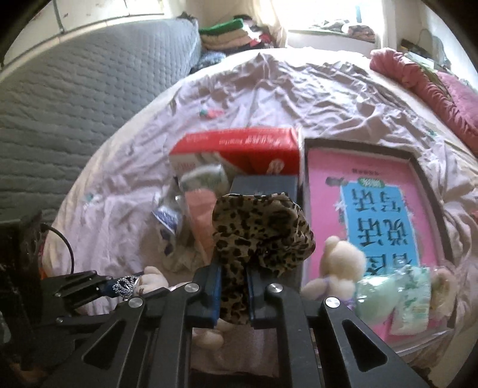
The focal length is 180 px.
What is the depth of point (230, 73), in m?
0.565
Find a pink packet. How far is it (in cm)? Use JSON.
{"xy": [199, 214], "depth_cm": 19.1}
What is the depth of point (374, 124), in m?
0.290
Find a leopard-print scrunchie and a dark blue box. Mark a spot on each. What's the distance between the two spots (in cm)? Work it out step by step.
Leopard-print scrunchie: at (263, 235), depth ≈ 10.3 cm
Dark blue box: at (264, 185), depth ≈ 19.9 cm
Gap across the image ≈ 4.2 cm
Depth gap = 19.9 - 10.3 = 9.6 cm
Total distance = sqrt(gap across the image^2 + depth gap^2) = sqrt(4.2^2 + 9.6^2) = 10.5 cm
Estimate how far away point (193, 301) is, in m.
0.072
